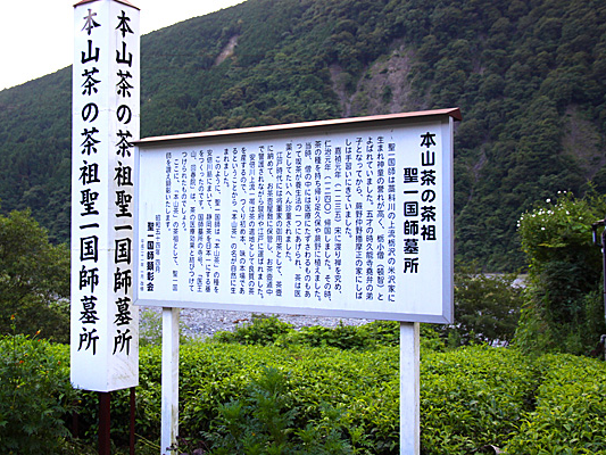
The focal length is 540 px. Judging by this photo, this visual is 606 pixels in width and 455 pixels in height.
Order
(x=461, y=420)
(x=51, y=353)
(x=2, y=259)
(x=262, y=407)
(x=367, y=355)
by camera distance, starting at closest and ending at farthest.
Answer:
1. (x=262, y=407)
2. (x=461, y=420)
3. (x=51, y=353)
4. (x=367, y=355)
5. (x=2, y=259)

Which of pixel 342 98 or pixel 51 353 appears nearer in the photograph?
pixel 51 353

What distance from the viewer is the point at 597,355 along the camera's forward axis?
7687 millimetres

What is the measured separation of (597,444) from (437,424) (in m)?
1.15

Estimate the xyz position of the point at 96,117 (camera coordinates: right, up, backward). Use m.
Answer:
(-1.62, 0.86, -4.25)

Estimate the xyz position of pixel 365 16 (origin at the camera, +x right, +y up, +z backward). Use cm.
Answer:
(599, 2021, -5208)

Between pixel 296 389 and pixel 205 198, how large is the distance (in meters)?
1.68

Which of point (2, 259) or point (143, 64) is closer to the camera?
point (2, 259)

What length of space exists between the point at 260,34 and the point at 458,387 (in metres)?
54.9

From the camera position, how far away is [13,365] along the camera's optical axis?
12.3 ft

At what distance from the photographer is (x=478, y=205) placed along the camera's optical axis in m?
35.6

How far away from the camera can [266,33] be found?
5491 centimetres

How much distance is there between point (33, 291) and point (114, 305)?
10207mm

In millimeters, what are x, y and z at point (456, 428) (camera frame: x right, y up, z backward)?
(1056, -1380, -3742)

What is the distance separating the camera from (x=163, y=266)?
4215mm

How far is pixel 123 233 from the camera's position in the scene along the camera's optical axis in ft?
14.1

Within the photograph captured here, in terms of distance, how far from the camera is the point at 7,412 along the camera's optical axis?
355 cm

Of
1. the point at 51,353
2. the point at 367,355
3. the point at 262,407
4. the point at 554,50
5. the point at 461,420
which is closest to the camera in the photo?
the point at 262,407

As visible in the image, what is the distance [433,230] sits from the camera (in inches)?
132

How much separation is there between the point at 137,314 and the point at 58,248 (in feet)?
35.7

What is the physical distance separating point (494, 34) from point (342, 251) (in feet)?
153

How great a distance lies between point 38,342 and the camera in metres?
4.23

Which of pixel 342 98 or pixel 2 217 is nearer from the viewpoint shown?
pixel 2 217
